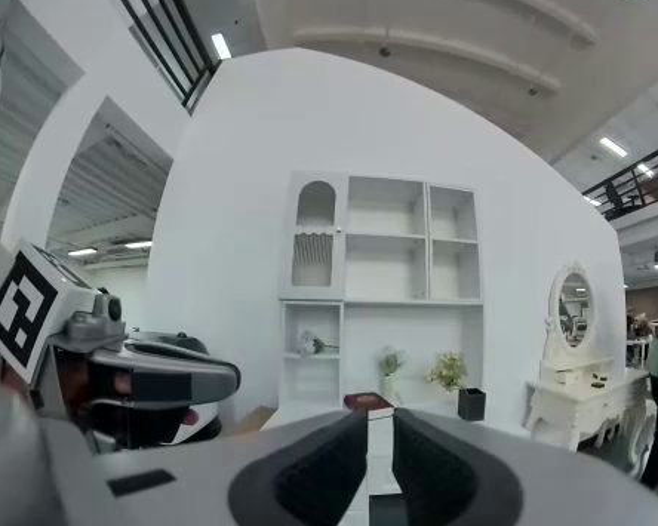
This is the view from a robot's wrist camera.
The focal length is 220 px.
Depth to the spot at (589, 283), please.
around 1009 millimeters

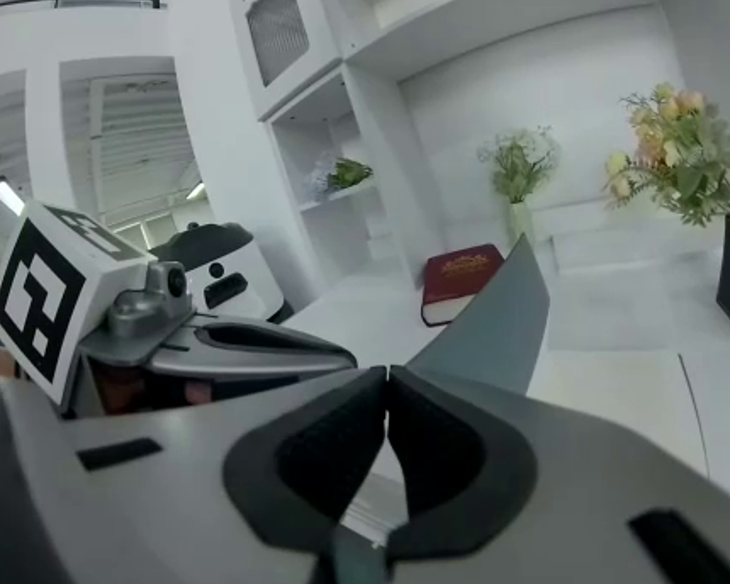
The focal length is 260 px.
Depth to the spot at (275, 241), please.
around 1194 millimeters

